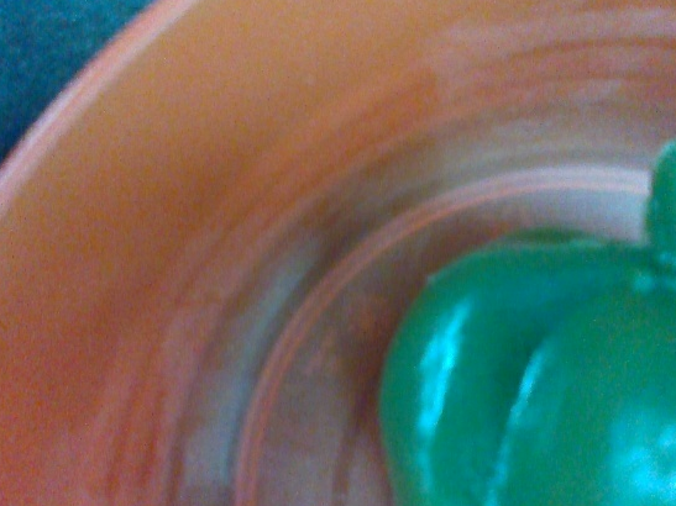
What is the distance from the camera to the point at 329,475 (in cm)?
9.2

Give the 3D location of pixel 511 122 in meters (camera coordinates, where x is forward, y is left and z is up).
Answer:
(0.085, -0.020, 0.015)

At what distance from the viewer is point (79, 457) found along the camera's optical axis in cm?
6.8

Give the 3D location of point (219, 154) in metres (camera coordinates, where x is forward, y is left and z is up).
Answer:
(0.062, 0.010, 0.008)

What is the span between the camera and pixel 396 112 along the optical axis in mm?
76

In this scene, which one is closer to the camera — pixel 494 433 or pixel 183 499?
pixel 494 433

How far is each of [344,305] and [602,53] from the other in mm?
40

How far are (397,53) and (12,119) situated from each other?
54 millimetres

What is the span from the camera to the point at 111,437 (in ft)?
0.239

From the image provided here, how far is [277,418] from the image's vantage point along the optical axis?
9.1 cm

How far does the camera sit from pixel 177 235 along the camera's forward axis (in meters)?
0.066

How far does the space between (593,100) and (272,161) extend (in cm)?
3.8

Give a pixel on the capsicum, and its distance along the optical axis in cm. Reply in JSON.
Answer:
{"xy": [561, 412], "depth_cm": 5.3}

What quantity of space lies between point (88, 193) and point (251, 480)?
0.051m

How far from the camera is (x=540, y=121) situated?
8.6cm

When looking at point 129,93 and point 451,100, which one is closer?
point 129,93

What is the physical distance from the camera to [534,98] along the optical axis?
82 mm
